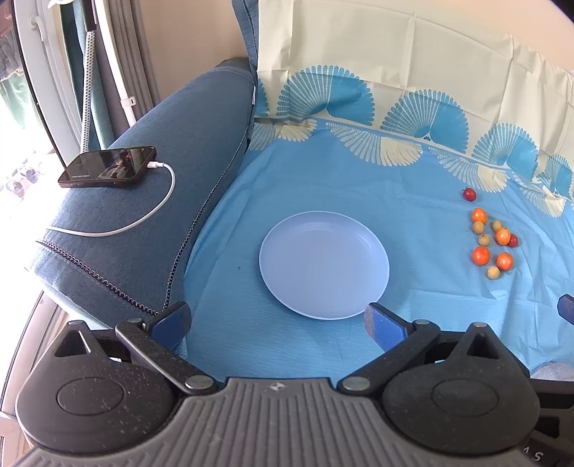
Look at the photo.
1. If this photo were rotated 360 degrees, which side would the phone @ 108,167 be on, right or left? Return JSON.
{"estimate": "left"}
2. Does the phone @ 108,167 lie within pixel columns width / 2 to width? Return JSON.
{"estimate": "no"}
